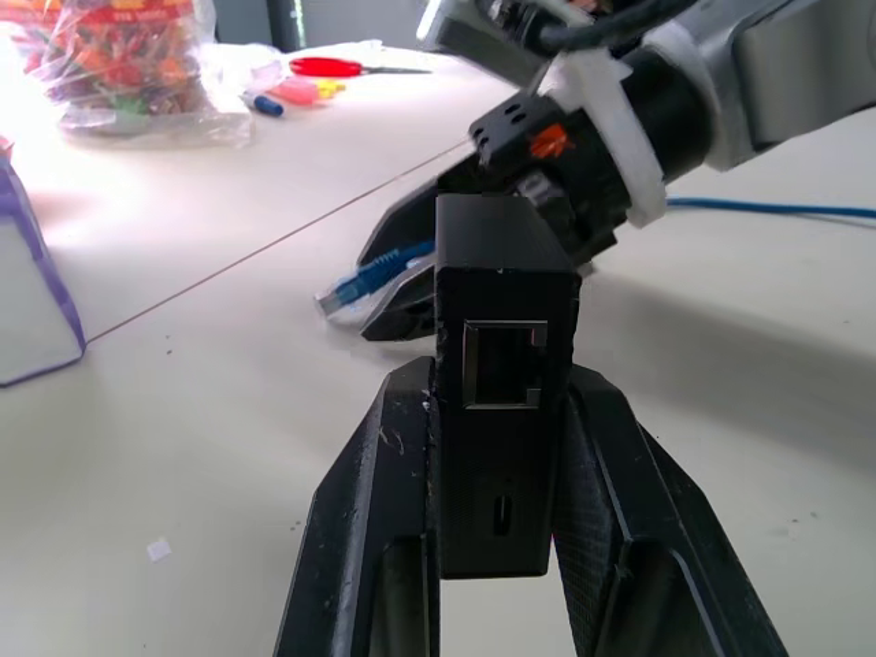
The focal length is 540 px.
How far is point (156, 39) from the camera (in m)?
0.359
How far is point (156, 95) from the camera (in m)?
0.367
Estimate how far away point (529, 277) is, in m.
0.075
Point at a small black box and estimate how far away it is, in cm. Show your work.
Pixel: (500, 397)
Endpoints: (435, 386), (565, 386)
Size in pixels = 565 - 435 = 130 px
Real size ~ 1.9 cm
Depth = focal length * real size / size in pixels = 540 * 1.9 / 130 = 7.9 cm
